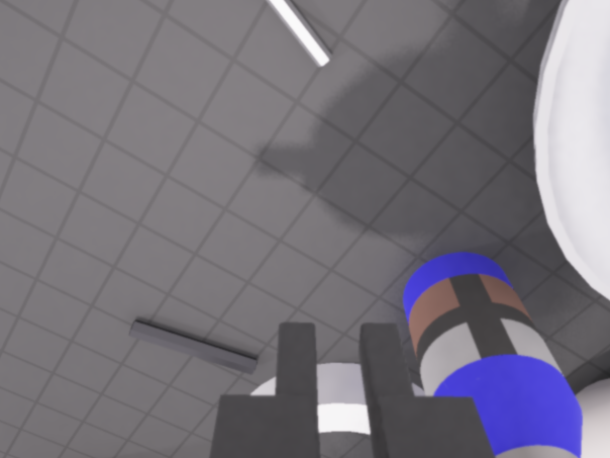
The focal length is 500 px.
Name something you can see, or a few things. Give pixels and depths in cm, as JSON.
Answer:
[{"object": "bottle", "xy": [493, 362], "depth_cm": 15.2}]

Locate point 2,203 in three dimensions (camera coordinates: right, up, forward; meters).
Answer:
(-0.120, 0.010, 0.195)

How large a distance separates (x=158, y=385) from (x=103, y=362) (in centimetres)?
2.9

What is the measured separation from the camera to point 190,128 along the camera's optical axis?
179mm

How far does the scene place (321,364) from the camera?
9.29 inches

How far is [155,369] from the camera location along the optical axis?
0.787 feet

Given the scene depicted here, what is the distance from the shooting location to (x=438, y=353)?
0.168m

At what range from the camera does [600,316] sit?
0.219 m

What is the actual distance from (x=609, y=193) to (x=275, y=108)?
119 mm

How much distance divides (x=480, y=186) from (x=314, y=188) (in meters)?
0.062

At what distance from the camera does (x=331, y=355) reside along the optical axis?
0.766 feet

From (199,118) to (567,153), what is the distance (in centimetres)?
12.3

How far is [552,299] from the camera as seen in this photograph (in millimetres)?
215

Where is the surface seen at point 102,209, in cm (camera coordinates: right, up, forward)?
(-8.0, 0.8, 19.6)

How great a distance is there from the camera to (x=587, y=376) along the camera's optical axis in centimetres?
23.8
